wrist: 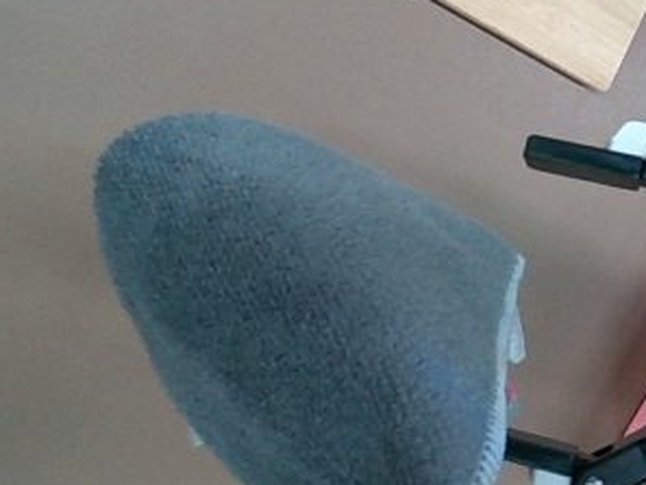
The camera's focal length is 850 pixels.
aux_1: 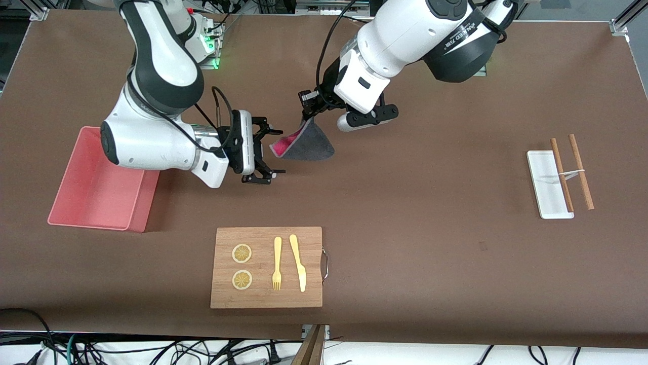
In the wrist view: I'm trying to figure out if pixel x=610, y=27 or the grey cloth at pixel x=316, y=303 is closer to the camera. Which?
The grey cloth at pixel x=316, y=303.
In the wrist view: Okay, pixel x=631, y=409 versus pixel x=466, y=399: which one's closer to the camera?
Pixel x=466, y=399.
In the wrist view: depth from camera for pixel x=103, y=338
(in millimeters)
584 mm.
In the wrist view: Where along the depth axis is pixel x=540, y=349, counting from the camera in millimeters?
712 mm.
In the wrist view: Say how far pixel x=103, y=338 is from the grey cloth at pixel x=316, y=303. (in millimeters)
445 mm.
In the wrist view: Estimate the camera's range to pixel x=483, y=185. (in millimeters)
639 mm.
